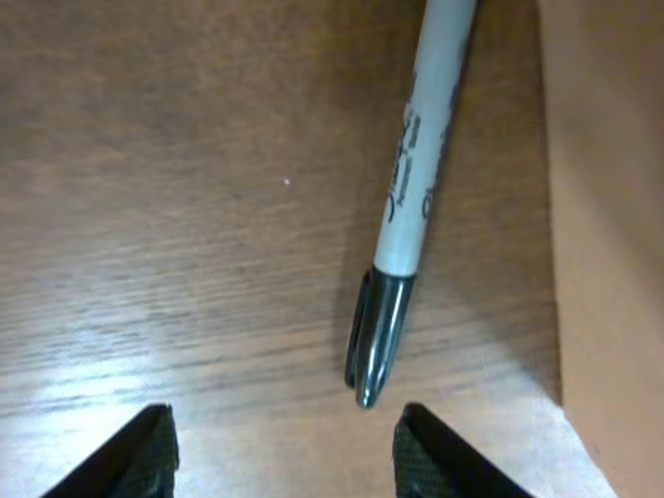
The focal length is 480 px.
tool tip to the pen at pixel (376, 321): 0.059 m
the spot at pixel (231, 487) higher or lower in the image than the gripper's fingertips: lower
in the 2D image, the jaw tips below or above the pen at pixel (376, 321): below
